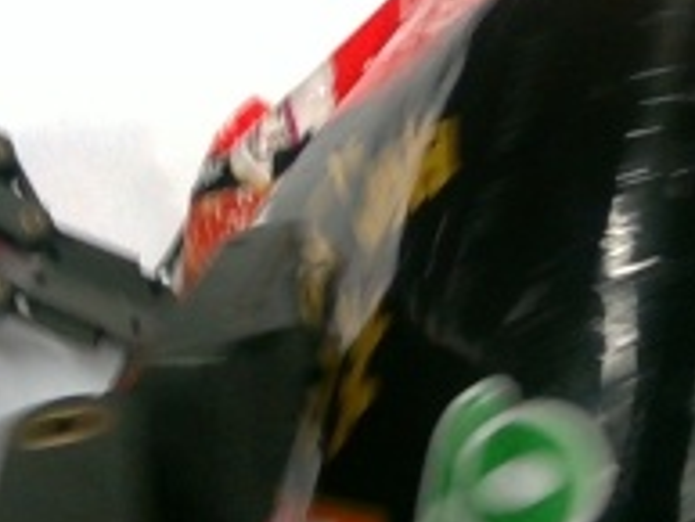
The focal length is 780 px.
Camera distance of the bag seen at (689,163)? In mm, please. 66 mm
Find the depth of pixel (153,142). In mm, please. 285 mm
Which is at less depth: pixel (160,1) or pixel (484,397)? Pixel (484,397)
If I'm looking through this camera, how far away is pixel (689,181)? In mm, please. 65 mm
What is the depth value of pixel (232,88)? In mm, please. 283 mm
